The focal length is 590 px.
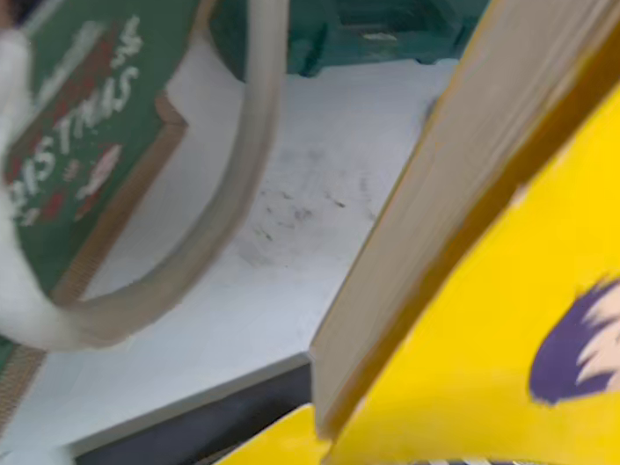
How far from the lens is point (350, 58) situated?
0.470m

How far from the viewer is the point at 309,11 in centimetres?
42.3

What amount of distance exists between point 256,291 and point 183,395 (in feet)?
0.251

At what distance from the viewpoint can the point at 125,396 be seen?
32.9 cm

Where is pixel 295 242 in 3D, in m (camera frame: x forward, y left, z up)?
(0.407, 0.008, -0.009)

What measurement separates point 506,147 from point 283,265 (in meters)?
0.311

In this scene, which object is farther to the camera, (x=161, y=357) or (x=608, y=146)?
(x=161, y=357)

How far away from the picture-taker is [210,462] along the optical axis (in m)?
0.315

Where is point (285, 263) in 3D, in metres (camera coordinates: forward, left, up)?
(0.397, 0.014, -0.021)

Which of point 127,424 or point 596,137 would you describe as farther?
point 127,424

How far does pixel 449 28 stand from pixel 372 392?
431 mm

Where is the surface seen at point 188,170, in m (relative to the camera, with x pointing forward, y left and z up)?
(0.401, 0.073, 0.033)

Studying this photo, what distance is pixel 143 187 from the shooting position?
15.12 inches

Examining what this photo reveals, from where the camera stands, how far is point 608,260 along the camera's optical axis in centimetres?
10.3

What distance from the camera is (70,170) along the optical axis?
260 millimetres

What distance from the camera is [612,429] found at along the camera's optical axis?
0.143 meters

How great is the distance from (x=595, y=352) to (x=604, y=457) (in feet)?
0.160

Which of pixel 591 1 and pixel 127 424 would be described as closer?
pixel 591 1

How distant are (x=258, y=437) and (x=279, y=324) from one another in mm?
84

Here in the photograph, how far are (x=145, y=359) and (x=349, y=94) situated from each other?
24.9 centimetres

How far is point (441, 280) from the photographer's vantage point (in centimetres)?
9.8
